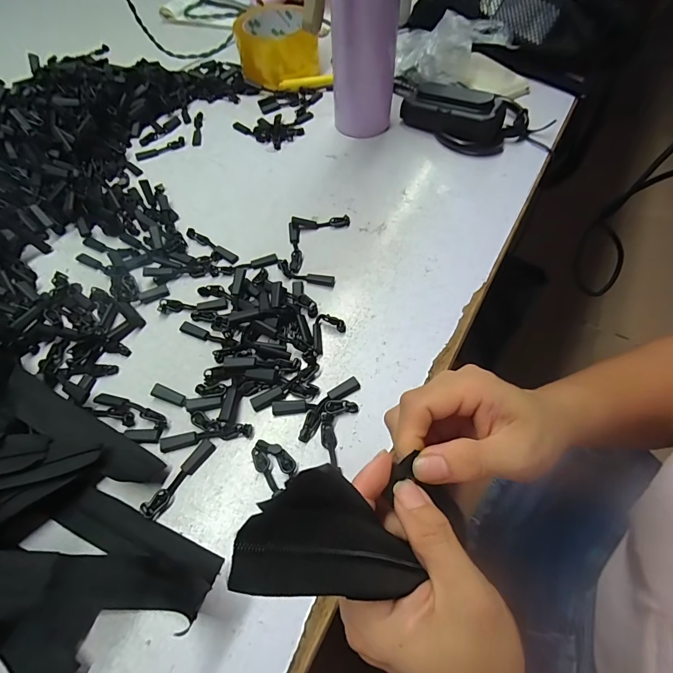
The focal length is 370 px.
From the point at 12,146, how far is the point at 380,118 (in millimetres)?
379

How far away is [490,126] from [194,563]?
0.453m

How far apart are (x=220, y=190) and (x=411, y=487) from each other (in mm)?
342

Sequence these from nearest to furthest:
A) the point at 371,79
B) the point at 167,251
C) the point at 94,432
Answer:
1. the point at 94,432
2. the point at 167,251
3. the point at 371,79

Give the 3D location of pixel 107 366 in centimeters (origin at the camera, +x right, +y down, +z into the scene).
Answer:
(-17.4, 2.3, 27.7)

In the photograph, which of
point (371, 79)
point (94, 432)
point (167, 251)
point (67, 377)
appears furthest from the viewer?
point (371, 79)

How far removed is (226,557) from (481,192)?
375 millimetres

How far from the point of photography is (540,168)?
378 mm

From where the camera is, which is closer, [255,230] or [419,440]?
[419,440]

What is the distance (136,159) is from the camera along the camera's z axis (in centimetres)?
40.7

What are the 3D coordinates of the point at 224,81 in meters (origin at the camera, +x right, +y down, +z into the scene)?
(-0.143, -0.327, 0.469)

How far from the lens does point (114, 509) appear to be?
0.749ft

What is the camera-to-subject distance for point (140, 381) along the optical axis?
273 millimetres

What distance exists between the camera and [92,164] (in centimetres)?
38.9

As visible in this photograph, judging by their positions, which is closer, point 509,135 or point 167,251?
point 167,251

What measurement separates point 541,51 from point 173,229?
0.471m

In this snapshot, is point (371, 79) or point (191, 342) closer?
point (191, 342)

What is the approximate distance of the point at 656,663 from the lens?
16.3cm

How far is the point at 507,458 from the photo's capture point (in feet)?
0.579

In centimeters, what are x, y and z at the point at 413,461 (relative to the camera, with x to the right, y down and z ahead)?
(3.9, 6.3, 18.5)

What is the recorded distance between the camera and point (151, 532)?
221 millimetres

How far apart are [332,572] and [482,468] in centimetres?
8.7

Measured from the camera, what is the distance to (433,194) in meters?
0.364
